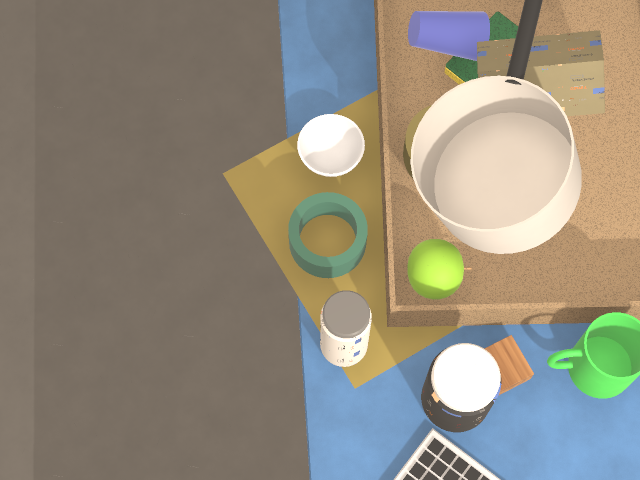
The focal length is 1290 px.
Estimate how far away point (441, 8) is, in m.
1.840
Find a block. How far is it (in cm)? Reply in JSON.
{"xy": [510, 363], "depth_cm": 164.2}
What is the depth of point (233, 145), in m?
2.476
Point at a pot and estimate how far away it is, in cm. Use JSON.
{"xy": [499, 157], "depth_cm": 167.9}
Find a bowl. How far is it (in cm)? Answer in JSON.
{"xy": [331, 145], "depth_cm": 176.8}
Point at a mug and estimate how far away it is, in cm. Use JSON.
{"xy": [607, 353], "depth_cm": 167.3}
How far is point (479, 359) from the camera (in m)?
1.542
